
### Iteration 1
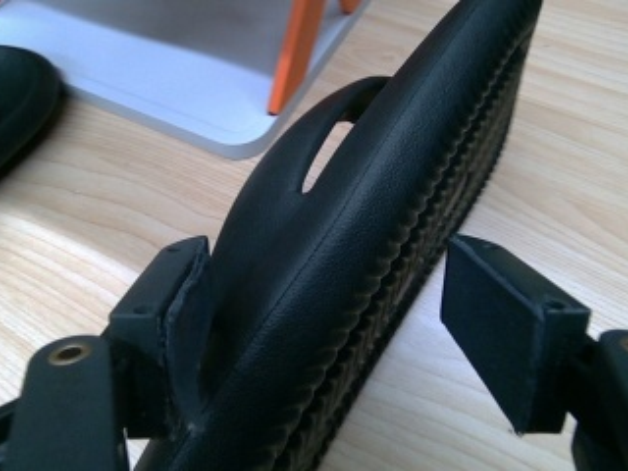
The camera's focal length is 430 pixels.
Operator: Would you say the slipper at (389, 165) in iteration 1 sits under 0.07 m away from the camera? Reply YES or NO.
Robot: NO.

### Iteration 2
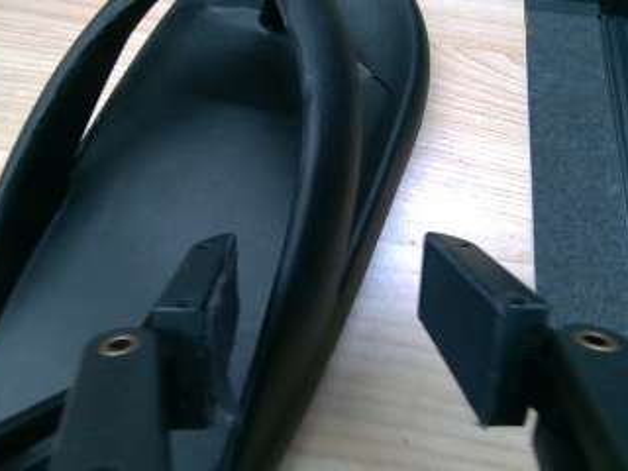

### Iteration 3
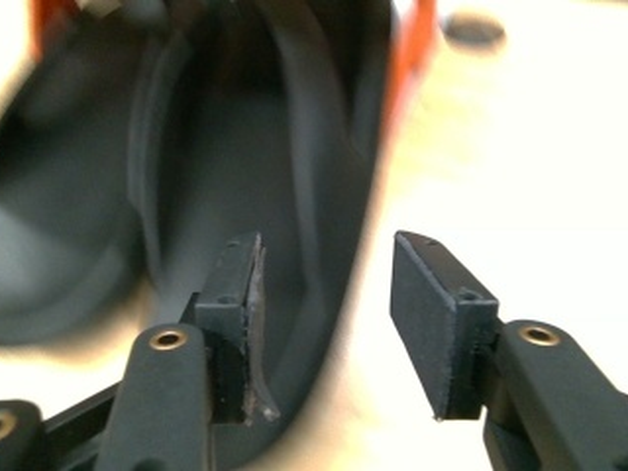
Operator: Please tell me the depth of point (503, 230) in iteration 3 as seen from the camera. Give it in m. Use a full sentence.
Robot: Point (503, 230) in iteration 3 lies at roughly 0.237 m from the camera.
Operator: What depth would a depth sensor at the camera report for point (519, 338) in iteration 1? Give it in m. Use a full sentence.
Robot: The camera is separated from point (519, 338) in iteration 1 by 0.075 m.
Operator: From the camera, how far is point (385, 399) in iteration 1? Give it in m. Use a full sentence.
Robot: The distance between the lens and point (385, 399) in iteration 1 is 0.183 m.
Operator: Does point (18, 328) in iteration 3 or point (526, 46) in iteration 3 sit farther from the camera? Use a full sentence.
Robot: Of point (18, 328) in iteration 3 and point (526, 46) in iteration 3, the one sitting further away is point (526, 46) in iteration 3.
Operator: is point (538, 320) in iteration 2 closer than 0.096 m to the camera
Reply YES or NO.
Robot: YES.
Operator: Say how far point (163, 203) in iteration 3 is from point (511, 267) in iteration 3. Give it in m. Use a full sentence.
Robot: The real-world distance between point (163, 203) in iteration 3 and point (511, 267) in iteration 3 is approximately 0.178 m.
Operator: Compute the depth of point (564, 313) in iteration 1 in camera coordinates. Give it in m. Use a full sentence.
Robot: The photo places point (564, 313) in iteration 1 at a depth of 0.069 m.
